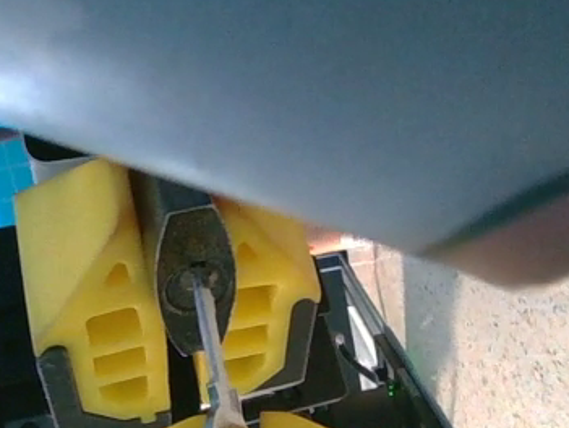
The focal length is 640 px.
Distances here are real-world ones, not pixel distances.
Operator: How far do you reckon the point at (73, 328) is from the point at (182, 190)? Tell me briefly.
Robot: My estimate is 0.037m.
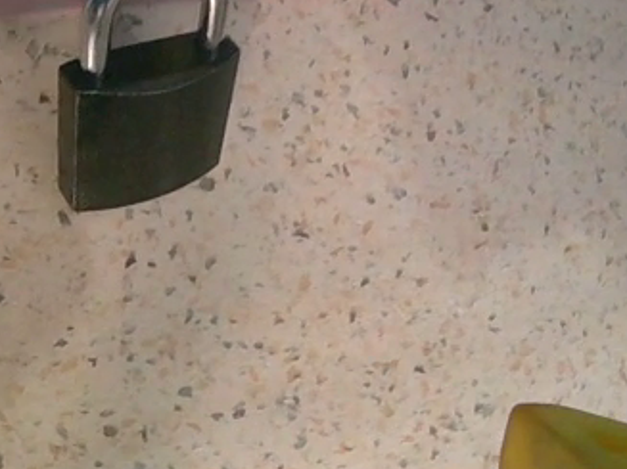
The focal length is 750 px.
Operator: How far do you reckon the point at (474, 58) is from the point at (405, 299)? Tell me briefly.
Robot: My estimate is 0.067m.
